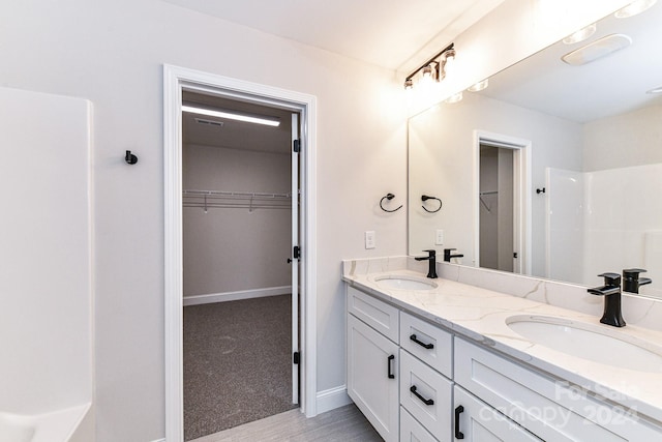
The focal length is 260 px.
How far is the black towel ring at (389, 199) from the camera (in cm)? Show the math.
Edges: (383, 195), (395, 212)
True span ≈ 15.8 cm
Span in the image = √((395 - 383)² + (212 - 195)²) = 21 px
Distance = focal length × true span / span in the image = 260 × 15.8 / 21 = 195.6 cm
